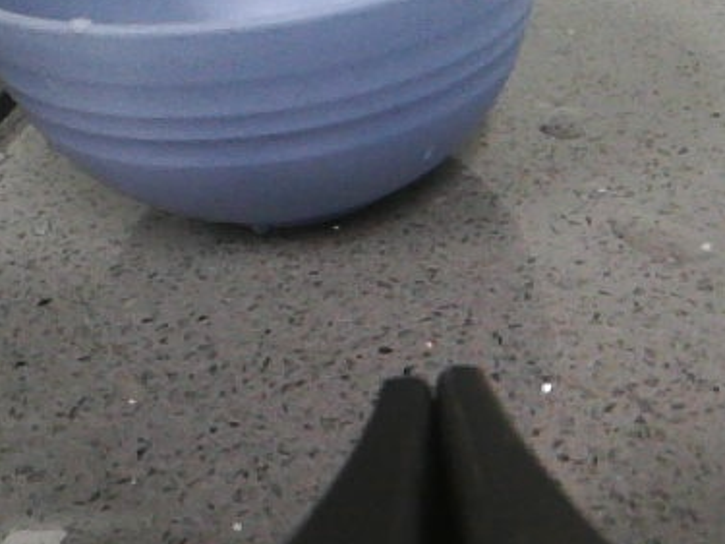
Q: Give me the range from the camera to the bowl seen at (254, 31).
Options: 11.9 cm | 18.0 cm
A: 18.0 cm
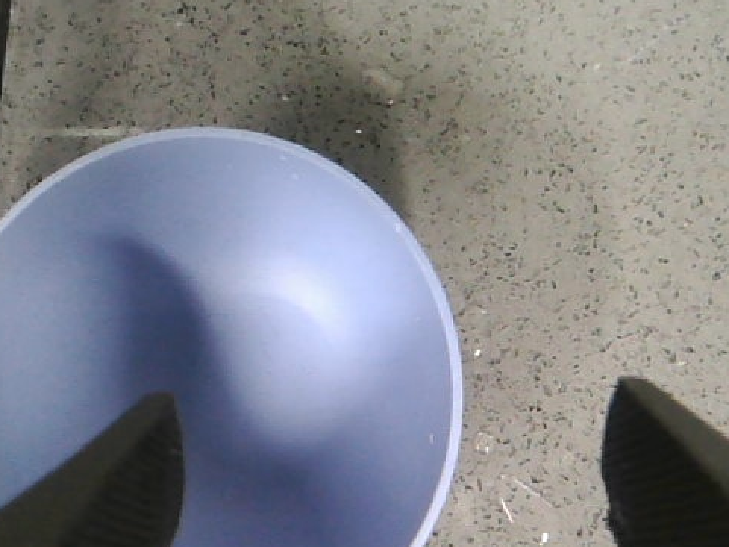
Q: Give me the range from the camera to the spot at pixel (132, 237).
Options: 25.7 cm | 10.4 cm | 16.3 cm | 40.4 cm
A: 25.7 cm
